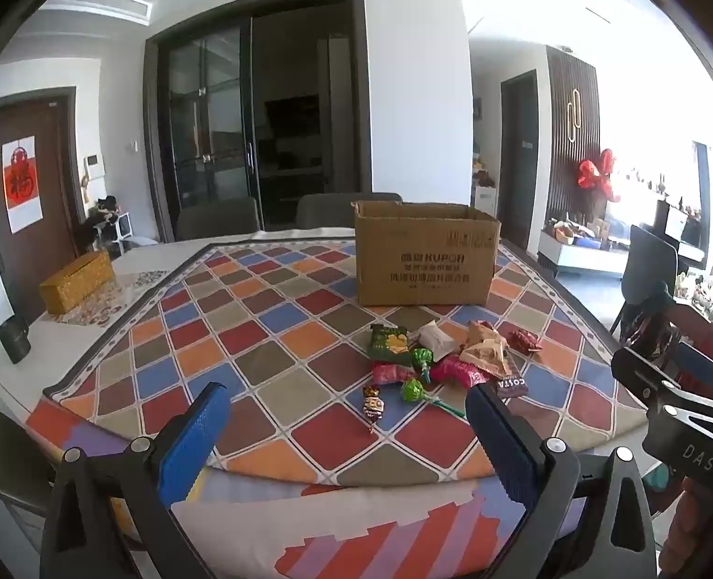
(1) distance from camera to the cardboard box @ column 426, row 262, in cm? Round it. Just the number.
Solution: 43
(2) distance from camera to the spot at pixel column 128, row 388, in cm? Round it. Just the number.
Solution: 29
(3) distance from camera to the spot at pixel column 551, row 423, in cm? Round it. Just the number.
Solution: 24
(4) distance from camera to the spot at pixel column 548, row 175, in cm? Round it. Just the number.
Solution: 208
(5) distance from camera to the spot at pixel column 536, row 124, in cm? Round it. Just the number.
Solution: 216
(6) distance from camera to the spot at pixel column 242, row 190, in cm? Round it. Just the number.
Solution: 171
